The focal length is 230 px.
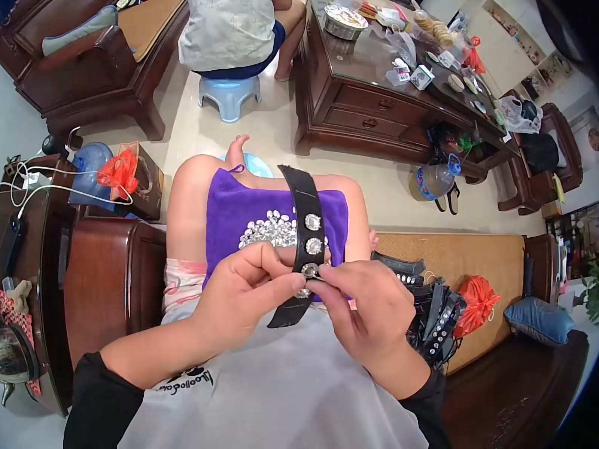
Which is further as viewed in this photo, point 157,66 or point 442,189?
point 442,189

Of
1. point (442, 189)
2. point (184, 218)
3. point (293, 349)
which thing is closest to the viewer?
point (293, 349)

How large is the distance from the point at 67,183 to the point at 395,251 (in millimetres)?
948

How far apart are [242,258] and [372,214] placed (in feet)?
3.710

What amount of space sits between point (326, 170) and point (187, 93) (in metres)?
0.897

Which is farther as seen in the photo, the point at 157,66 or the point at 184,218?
the point at 157,66

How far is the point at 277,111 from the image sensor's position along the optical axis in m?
1.224

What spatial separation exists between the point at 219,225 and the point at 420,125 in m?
1.030

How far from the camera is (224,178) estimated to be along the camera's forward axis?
394mm

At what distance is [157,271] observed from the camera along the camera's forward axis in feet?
1.248

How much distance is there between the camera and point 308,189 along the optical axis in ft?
0.710

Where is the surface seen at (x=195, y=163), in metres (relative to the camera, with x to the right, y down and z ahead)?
(-0.201, -0.121, 0.408)

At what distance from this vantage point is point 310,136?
0.962 m

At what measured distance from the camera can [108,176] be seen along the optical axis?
0.522 meters

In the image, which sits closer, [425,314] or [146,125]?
[425,314]

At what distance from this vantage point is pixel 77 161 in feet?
1.578

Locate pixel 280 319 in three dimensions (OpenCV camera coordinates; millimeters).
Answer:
(-17, 96, 218)

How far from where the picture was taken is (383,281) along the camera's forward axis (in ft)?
0.540

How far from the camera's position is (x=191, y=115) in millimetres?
1042

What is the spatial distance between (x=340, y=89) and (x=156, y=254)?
753mm

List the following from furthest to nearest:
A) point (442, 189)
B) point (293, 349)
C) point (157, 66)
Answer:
point (442, 189)
point (157, 66)
point (293, 349)

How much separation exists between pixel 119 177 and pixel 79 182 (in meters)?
0.174

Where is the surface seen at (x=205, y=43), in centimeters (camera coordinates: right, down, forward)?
(-32.5, -68.6, 61.0)
